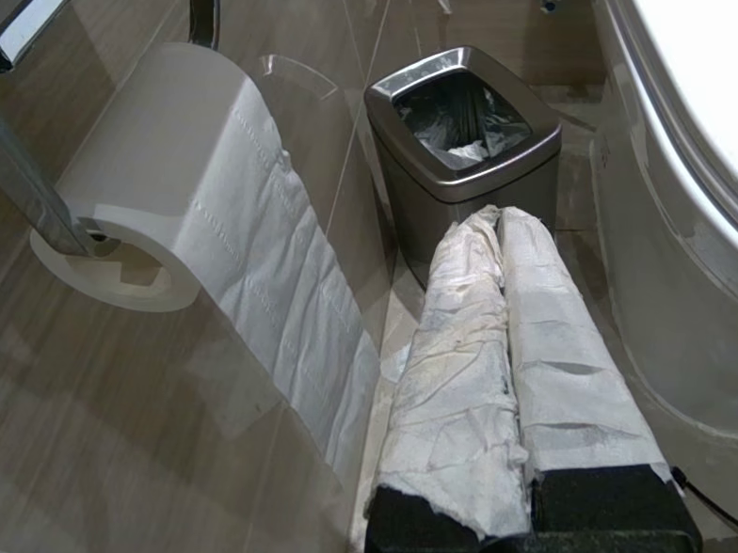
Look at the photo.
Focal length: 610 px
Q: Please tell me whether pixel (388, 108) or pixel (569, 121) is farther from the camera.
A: Pixel (569, 121)
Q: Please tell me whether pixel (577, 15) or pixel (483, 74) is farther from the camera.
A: Pixel (577, 15)
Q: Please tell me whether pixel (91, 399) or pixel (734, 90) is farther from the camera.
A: Pixel (734, 90)
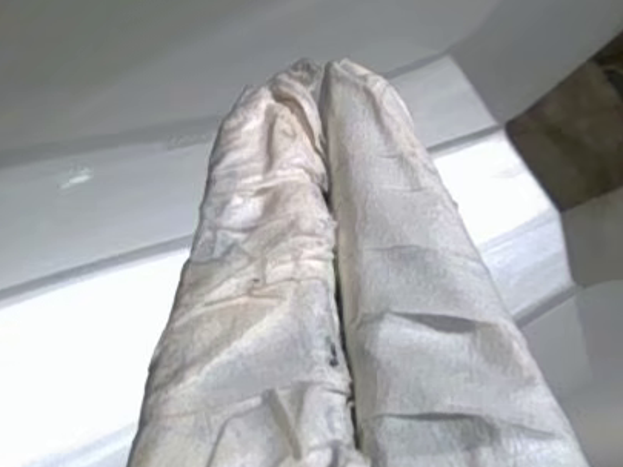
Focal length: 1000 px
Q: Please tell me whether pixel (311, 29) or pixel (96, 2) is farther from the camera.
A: Pixel (311, 29)
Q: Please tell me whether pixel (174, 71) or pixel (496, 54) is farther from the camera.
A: Pixel (496, 54)
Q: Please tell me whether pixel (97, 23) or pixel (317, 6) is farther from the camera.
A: Pixel (317, 6)
